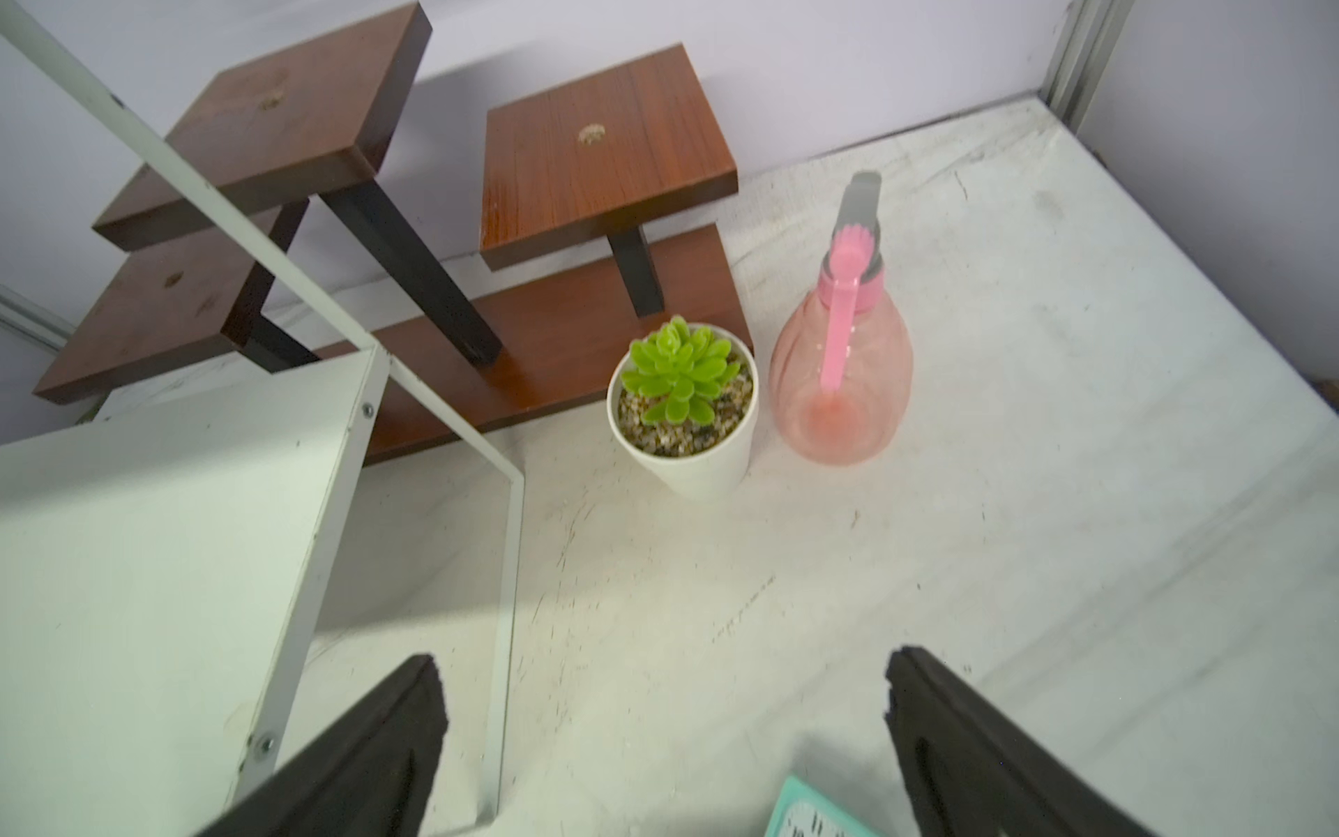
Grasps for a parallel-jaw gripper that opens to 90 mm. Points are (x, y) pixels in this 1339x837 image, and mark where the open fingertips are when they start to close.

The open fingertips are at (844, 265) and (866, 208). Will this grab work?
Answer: No

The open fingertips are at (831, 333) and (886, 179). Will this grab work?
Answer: Yes

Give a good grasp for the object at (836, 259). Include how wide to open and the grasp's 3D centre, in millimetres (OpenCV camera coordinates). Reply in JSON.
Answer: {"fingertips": [[811, 248], [900, 250]], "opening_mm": 36, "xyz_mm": [84, -65, 205]}

